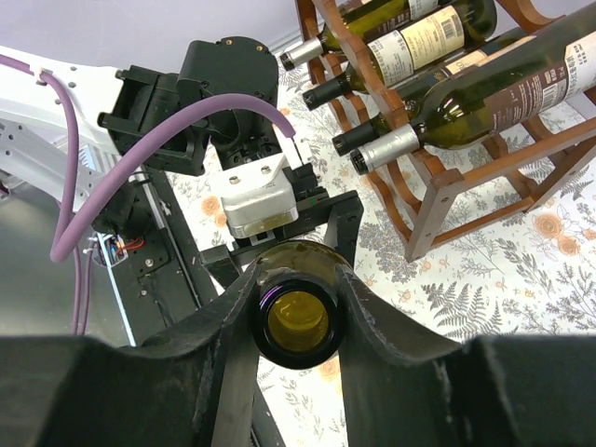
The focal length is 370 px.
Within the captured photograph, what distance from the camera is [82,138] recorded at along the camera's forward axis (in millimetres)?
314

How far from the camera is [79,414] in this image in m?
0.030

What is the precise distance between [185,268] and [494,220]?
523mm

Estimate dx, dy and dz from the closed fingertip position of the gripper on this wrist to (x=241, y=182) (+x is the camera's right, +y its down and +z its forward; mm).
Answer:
(-34, -46, 67)

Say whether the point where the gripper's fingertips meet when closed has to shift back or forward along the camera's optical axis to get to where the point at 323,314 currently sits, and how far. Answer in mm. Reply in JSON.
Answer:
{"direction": "back", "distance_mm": 34}

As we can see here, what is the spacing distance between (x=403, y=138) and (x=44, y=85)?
1.072 ft

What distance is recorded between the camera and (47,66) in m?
0.301

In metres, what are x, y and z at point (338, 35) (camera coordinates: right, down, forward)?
(0.048, -0.248, 0.470)

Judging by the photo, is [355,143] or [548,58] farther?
[355,143]

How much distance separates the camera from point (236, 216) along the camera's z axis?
214 millimetres

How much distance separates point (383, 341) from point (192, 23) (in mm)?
841

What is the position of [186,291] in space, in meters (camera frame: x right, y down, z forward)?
(-0.201, 0.113, 0.637)

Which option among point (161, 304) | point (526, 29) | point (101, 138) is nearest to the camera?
point (101, 138)

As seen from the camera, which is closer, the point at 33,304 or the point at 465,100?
the point at 465,100

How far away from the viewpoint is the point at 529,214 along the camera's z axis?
586 millimetres

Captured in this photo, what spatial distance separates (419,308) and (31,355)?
0.582 metres

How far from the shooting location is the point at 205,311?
0.095m

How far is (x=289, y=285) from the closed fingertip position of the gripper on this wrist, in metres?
0.033

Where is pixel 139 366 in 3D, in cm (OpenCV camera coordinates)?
(-1.4, 1.2, 3.2)

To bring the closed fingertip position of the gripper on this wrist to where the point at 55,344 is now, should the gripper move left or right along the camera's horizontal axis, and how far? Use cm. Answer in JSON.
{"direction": "left", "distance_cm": 2.1}

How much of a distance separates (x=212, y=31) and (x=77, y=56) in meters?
0.271

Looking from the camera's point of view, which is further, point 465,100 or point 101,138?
point 465,100

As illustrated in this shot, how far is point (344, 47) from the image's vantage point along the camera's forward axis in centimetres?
46.5

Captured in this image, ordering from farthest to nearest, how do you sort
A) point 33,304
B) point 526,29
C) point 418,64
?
point 33,304 > point 418,64 > point 526,29

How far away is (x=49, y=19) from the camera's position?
24.63 inches

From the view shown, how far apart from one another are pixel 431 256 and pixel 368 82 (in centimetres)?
29.9

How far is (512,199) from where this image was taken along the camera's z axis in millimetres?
599
